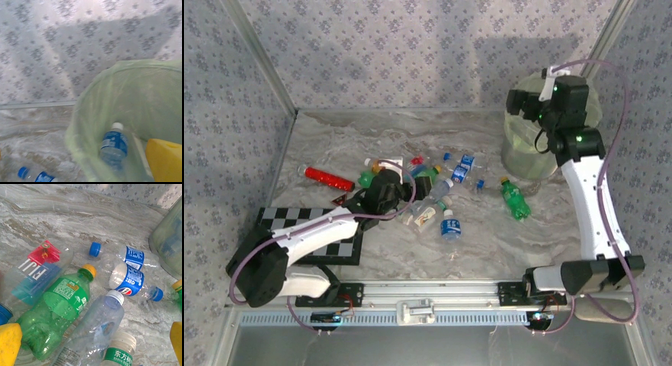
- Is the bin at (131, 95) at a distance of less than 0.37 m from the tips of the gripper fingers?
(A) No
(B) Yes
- B
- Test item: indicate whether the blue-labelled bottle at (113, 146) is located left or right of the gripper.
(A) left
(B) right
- B
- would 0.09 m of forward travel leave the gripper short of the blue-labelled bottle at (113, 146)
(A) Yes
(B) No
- A
